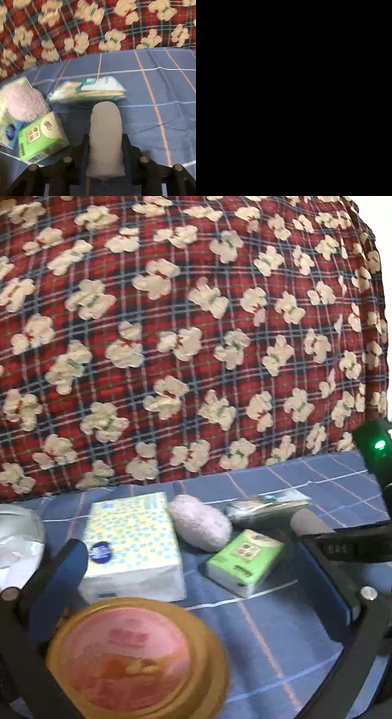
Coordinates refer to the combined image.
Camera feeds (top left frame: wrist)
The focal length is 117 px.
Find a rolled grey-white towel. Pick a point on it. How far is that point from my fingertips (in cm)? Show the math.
Where the fingertips would meet: pixel (105, 139), depth ≈ 12.9 cm
Rolled grey-white towel: pixel (105, 138), depth ≈ 10.5 cm
Ahead = object depth − fingertip depth = 10.5 − 12.9 = -2.4 cm
Right of the fingertips ≈ 0.0 cm
Down from the fingertips ≈ -0.8 cm
Total distance = √(ahead² + right² + down²) = √((-2.4)² + 0.0² + (-0.8)²) = 2.5 cm
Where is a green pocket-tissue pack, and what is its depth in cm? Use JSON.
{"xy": [42, 141], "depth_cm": 11.9}
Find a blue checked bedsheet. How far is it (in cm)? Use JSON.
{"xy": [189, 94], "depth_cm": 16.0}
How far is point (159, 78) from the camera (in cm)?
19.4
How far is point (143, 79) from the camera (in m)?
0.20
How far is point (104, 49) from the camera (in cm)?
30.0
